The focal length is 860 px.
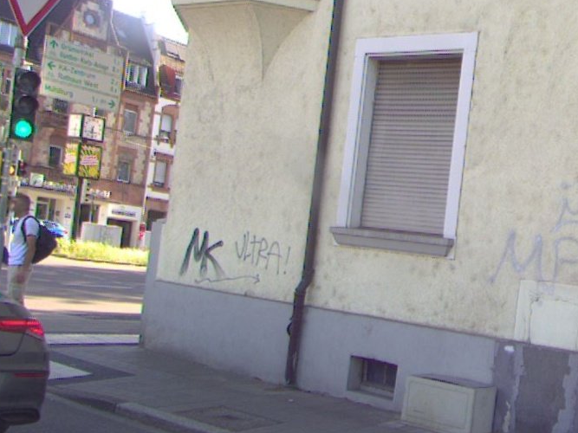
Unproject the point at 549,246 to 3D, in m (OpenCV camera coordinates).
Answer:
(2.26, 0.23, 7.28)

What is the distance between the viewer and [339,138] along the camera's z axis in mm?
9217

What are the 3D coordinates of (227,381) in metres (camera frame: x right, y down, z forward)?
(-0.63, 1.70, 9.47)

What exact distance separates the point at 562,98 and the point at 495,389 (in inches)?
101

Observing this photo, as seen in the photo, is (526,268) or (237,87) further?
(237,87)

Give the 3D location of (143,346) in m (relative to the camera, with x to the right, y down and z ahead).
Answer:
(-1.72, 1.55, 11.12)

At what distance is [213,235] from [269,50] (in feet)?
7.00

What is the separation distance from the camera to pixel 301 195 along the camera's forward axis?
951cm

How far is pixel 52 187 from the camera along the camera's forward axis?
64151 millimetres

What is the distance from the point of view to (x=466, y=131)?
805 cm

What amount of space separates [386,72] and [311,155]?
3.90ft

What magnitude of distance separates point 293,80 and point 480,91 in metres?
2.47

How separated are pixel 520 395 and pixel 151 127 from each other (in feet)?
217

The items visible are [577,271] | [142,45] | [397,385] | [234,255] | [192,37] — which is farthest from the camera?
[142,45]

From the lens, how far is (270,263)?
32.0 ft

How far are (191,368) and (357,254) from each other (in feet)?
8.30

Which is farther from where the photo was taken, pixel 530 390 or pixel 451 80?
pixel 451 80

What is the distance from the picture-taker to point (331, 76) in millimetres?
9218

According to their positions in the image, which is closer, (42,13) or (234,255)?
(234,255)

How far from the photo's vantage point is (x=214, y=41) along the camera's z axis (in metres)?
10.5

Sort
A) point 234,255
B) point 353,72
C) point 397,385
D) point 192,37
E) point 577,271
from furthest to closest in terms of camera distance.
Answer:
point 192,37 → point 234,255 → point 353,72 → point 397,385 → point 577,271

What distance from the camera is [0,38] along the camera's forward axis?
69380 mm

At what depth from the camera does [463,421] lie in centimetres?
715
